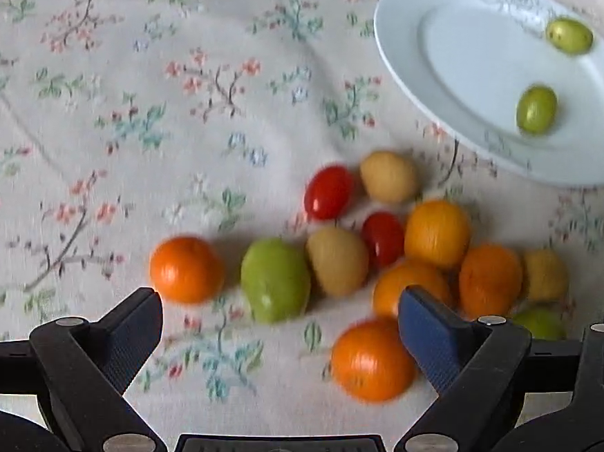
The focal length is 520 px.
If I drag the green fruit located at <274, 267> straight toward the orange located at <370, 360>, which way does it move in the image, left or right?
right
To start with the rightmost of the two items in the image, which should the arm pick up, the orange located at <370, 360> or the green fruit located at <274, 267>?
the orange
